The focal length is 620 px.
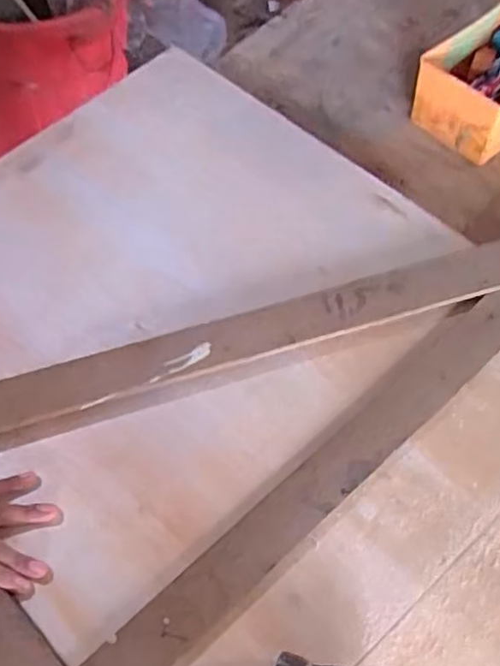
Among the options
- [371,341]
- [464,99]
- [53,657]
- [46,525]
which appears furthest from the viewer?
[464,99]

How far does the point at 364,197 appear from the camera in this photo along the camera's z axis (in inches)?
29.48

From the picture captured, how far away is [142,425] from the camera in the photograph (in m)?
0.596

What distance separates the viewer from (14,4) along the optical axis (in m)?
1.429

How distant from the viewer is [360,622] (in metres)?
0.473

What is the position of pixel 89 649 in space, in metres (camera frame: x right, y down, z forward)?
(-0.135, 0.264, 0.470)

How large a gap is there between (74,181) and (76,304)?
0.617 ft

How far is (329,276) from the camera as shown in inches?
26.93

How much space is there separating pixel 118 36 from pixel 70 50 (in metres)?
0.127

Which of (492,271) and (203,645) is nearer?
(203,645)

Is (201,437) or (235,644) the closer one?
(235,644)

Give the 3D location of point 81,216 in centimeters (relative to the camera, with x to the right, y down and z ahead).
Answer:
(-20.4, -13.0, 78.8)

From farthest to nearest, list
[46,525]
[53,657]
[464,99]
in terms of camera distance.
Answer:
[464,99] → [46,525] → [53,657]

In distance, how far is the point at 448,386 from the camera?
59.7 centimetres

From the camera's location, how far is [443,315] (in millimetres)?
644

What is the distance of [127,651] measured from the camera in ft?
1.517

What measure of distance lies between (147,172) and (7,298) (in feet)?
0.749

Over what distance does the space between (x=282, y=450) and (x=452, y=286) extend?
0.249m

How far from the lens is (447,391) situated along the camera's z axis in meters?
0.592

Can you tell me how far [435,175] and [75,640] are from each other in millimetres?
668

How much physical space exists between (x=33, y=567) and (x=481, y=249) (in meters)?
0.551

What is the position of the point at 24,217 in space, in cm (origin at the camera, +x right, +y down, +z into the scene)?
(-27.5, -12.9, 79.3)
